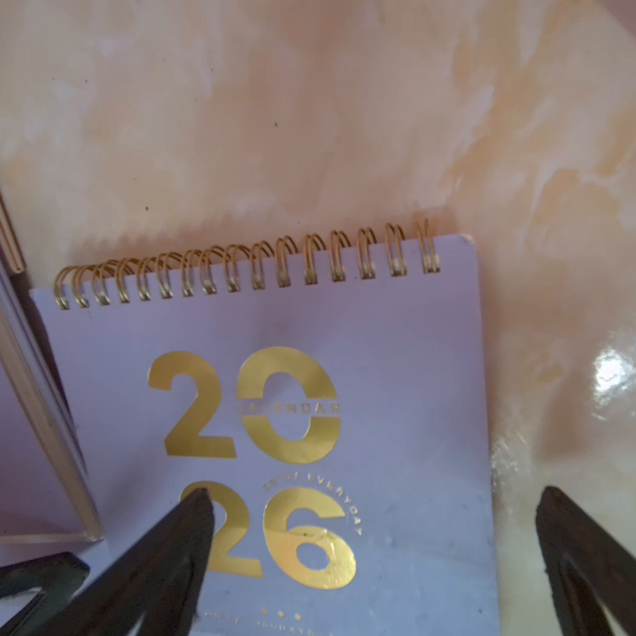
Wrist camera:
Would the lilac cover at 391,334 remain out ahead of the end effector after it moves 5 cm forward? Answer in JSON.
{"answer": false}
